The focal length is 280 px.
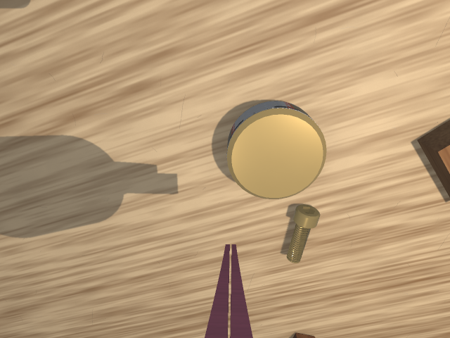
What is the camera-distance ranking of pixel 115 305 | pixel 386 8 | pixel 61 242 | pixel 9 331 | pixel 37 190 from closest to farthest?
pixel 386 8 < pixel 37 190 < pixel 61 242 < pixel 115 305 < pixel 9 331

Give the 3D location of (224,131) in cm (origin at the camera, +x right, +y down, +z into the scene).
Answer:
(0.0, -3.5, 26.3)

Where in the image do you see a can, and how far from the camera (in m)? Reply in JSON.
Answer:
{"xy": [275, 150], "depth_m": 0.232}

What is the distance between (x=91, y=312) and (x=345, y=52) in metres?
0.43

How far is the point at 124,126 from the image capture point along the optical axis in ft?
0.86

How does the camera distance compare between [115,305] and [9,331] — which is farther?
[9,331]

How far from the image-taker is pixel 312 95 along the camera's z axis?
0.809 ft

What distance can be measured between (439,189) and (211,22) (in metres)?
0.28

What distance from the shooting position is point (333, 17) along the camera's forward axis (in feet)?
0.72

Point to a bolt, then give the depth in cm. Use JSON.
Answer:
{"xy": [302, 230], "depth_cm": 28.8}

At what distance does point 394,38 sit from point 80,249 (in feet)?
1.25

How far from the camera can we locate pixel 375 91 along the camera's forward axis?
0.24 meters

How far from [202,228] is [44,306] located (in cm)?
25.7

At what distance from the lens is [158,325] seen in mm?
388

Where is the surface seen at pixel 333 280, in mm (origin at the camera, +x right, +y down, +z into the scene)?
(134, 136, 342)

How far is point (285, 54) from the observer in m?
0.23

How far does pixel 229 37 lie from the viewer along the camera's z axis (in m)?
0.23

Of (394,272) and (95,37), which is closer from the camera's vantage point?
(95,37)

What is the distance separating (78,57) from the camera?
23.8 centimetres
